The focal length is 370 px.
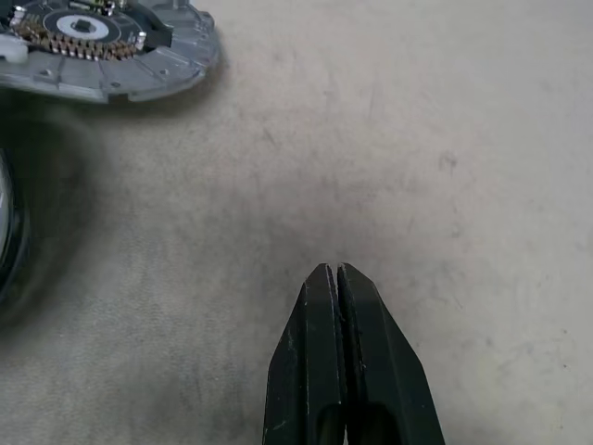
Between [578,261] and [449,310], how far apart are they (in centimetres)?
6.6

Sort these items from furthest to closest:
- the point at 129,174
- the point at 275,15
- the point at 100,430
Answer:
the point at 275,15
the point at 129,174
the point at 100,430

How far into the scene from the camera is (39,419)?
8.5 centimetres

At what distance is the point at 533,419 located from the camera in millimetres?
113

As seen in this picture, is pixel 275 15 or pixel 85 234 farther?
pixel 275 15

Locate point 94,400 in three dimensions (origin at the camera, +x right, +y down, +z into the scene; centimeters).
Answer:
(-4.8, 4.4, 8.9)

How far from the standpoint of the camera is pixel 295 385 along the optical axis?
0.06 m

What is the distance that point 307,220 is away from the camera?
0.13 m

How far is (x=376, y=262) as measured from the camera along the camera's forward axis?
12.6 centimetres

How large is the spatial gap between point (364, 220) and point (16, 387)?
11.1 cm

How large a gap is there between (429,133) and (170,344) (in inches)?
5.21

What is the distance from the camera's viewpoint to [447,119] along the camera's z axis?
0.16 m

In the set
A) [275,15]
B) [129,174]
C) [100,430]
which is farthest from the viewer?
[275,15]

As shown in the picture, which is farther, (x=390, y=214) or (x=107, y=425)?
(x=390, y=214)

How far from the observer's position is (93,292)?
9.9 cm

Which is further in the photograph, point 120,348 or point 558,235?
point 558,235

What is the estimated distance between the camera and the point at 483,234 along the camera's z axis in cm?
14.1

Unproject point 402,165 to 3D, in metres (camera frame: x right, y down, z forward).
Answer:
(0.045, -0.023, 0.148)

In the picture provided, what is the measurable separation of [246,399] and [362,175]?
8.8 centimetres

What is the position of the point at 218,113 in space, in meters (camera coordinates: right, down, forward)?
(-0.027, -0.041, 0.136)

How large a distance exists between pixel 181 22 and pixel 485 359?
16.2 centimetres

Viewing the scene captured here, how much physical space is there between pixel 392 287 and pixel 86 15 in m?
0.14

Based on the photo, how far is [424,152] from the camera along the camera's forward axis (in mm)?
153
